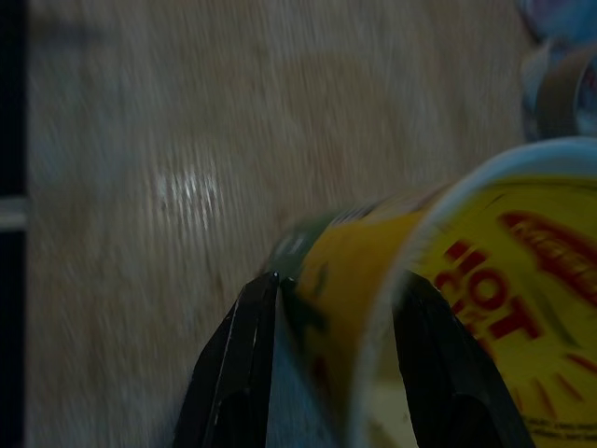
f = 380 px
the point at (97,127) vs the point at (30,361) nearer	point at (30,361)
the point at (503,211) camera depth (inches)	5
nearer of the point at (375,286) and the cup at (466,279)	point at (375,286)
3D dist the cup at (466,279) to the point at (253,377) (inches)	4
